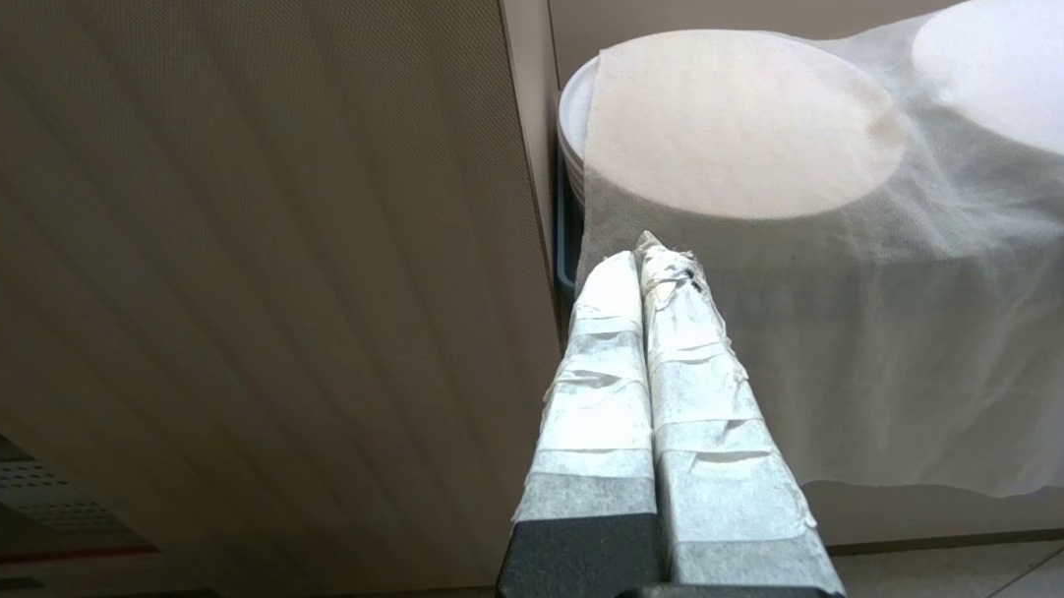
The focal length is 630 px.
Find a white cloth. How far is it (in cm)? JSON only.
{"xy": [939, 338], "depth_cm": 41.7}
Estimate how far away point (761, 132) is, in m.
0.423
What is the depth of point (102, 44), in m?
0.253
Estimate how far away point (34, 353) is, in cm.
38.8
